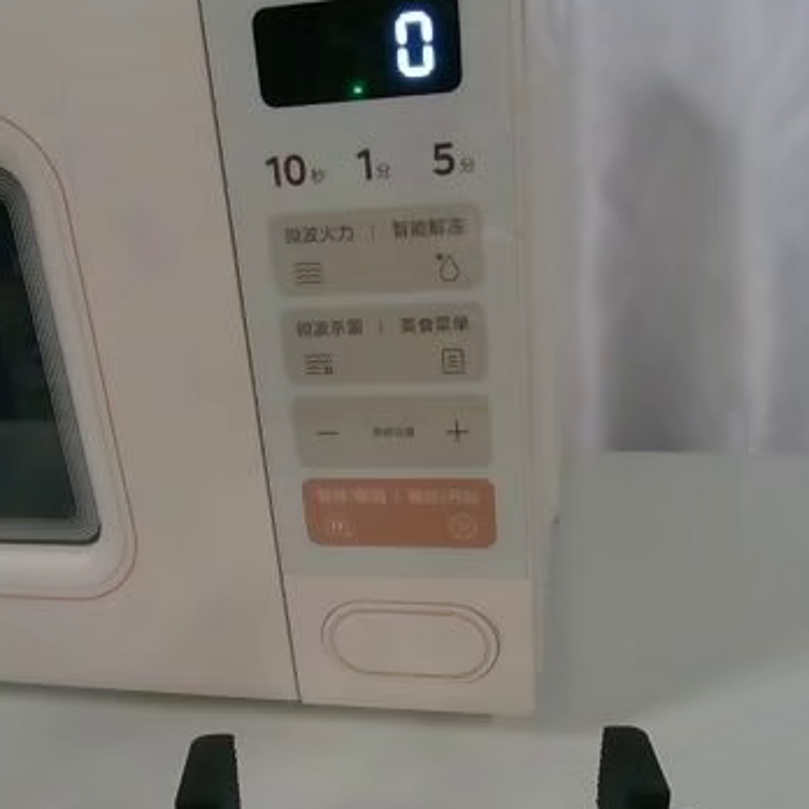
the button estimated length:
6 centimetres.
